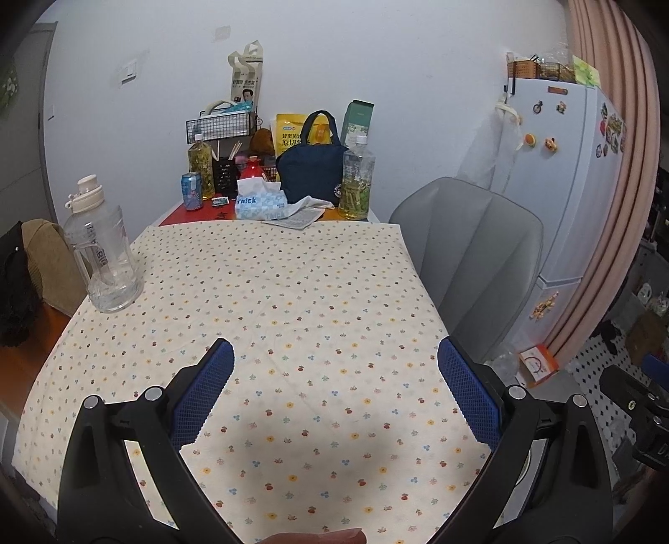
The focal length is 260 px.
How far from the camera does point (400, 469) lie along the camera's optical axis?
0.195 m

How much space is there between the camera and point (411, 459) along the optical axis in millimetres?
204

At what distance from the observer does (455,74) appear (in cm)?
81.5

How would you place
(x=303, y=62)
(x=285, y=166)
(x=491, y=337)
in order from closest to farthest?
1. (x=491, y=337)
2. (x=285, y=166)
3. (x=303, y=62)

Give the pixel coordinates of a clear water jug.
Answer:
(102, 255)

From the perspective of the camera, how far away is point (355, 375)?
0.297 m

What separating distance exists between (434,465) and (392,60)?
122.1cm

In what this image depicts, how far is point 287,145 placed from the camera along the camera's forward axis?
801 millimetres

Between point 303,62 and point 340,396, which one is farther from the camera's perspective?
point 303,62

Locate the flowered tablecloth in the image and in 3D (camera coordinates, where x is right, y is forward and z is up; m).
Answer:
[275, 309], at (-0.089, 0.382, -0.064)

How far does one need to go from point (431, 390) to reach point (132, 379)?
38.8 centimetres

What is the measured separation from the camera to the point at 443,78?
0.829 metres

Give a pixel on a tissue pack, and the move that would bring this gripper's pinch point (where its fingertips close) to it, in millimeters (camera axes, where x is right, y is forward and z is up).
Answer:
[259, 205], offset (-188, 491, 192)

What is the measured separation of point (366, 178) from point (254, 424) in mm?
609

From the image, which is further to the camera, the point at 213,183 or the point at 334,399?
the point at 213,183

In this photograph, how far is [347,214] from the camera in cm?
71.2

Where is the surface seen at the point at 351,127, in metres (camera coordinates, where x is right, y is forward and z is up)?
(0.067, 0.880, 0.538)

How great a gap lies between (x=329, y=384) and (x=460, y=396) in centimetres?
22.5

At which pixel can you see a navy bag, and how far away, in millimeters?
[311, 167], 698 millimeters

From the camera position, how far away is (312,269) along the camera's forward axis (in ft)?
1.581

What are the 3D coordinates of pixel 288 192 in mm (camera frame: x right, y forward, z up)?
(-134, 726, 221)
